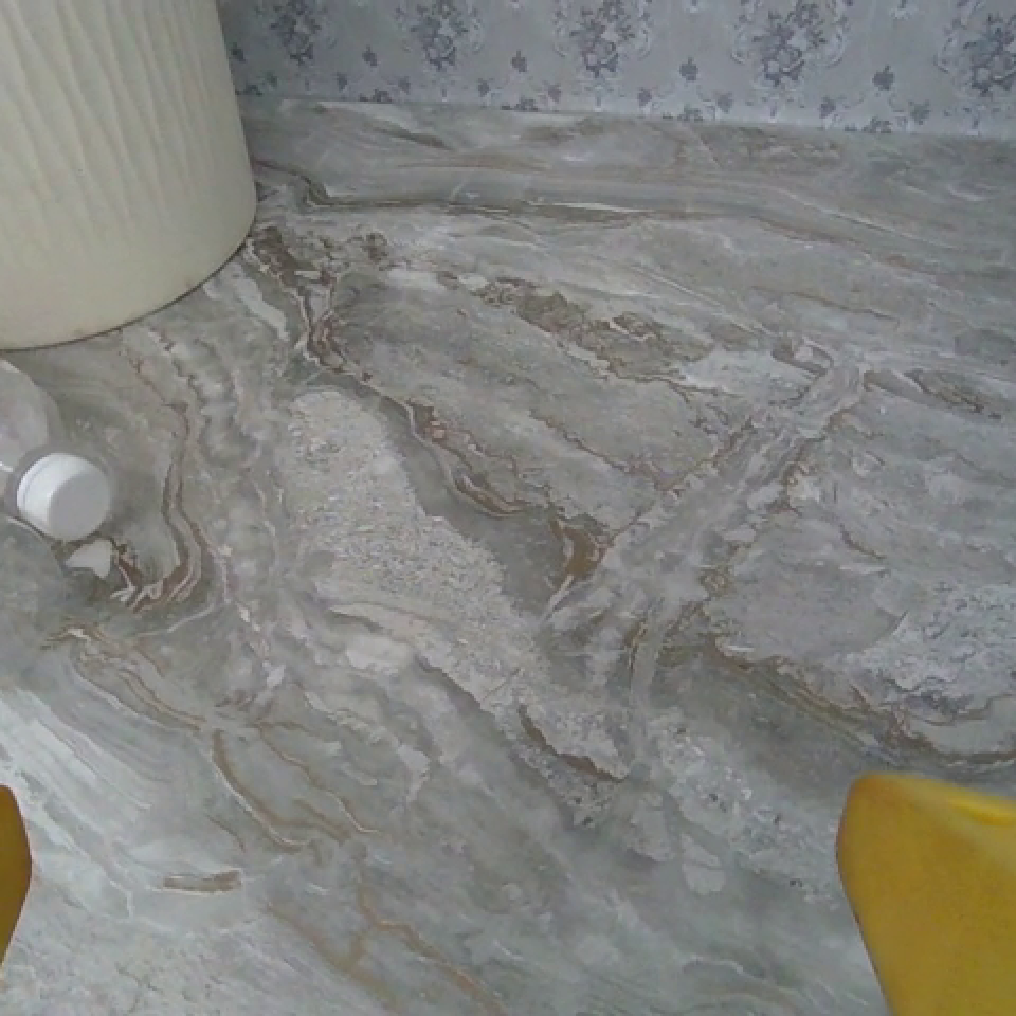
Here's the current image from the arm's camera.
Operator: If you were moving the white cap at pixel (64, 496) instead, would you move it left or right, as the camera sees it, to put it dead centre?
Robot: right
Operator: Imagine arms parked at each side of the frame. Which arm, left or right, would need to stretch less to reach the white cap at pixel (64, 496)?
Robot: left
